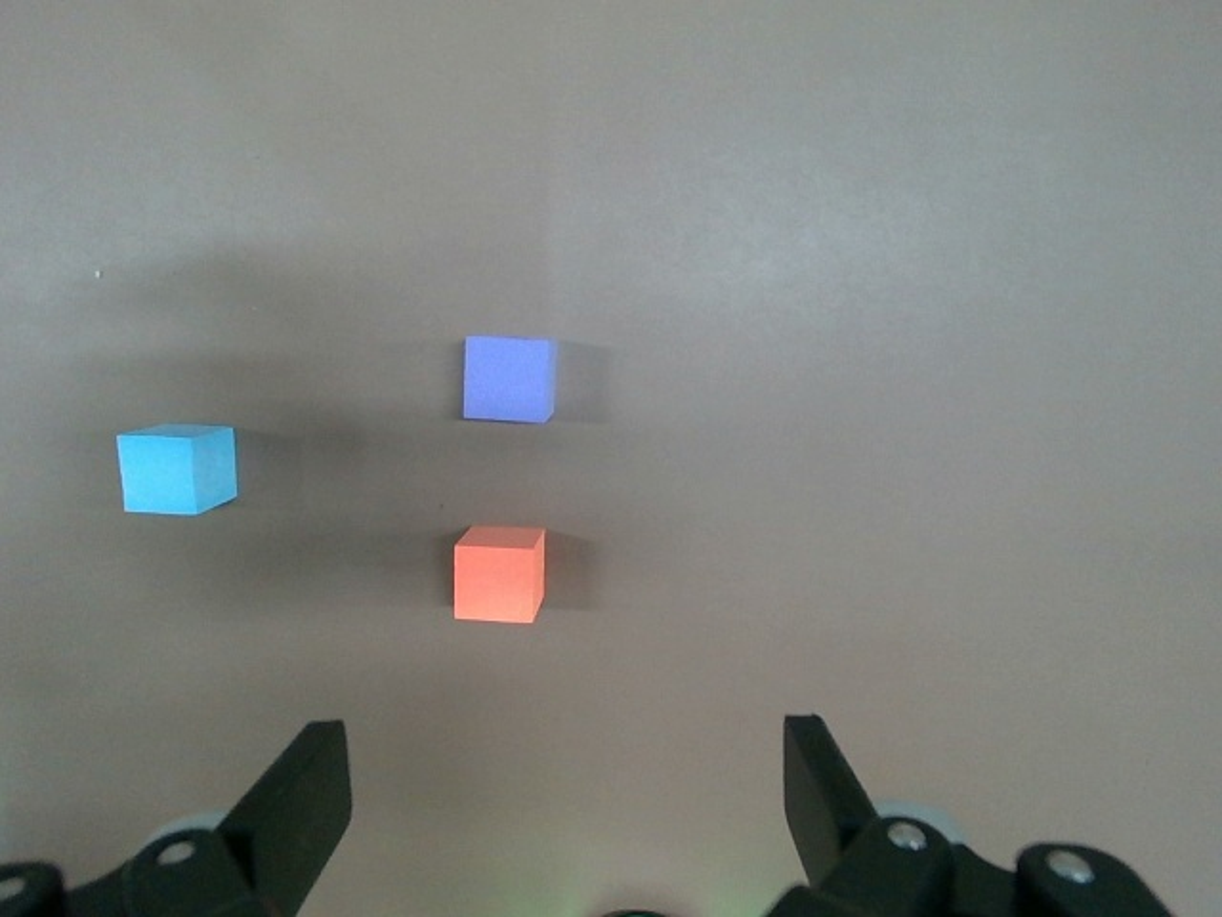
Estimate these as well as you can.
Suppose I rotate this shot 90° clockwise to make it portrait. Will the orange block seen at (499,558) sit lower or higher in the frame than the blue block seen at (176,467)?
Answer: Lower.
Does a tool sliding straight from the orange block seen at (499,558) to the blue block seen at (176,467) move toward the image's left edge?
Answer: Yes.
